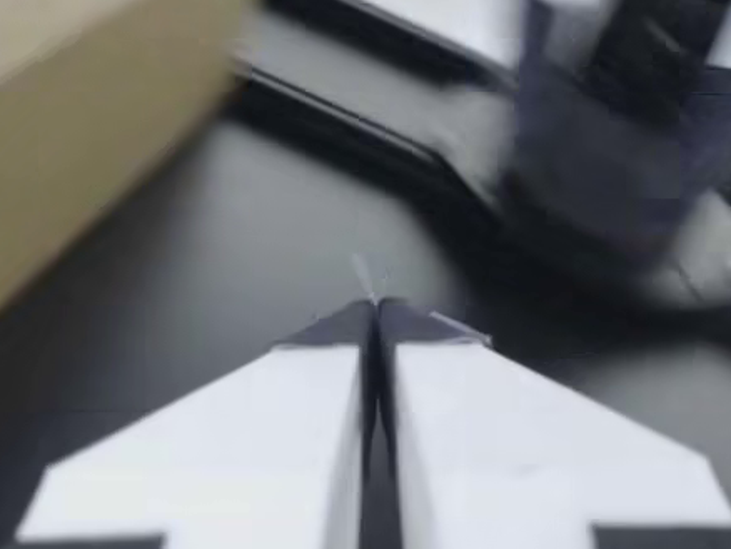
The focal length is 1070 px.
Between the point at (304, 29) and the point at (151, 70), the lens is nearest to the point at (151, 70).
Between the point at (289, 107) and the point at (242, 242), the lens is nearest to the point at (242, 242).
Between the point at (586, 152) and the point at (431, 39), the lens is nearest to the point at (586, 152).
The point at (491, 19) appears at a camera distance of 33 inches.
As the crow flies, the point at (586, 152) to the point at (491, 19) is 12 inches.
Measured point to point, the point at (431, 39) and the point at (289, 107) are 7 inches apart.
